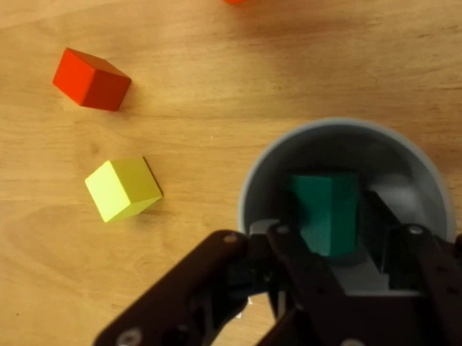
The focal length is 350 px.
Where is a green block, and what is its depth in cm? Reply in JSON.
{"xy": [323, 211], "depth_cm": 15.6}
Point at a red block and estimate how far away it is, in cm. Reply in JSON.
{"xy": [91, 80], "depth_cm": 23.2}
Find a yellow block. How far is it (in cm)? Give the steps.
Position in the image: (124, 190)
Endpoints: (94, 201), (152, 173)
Size in pixels = √((152 − 94)² + (201 − 173)²) = 64 px
True size ≈ 4.2 cm
Distance from the camera = focal length × true size ÷ size in pixels = 350 × 4.2 ÷ 64 = 23.0 cm
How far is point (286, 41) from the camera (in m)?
0.21
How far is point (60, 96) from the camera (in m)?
0.29
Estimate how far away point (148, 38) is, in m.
0.25
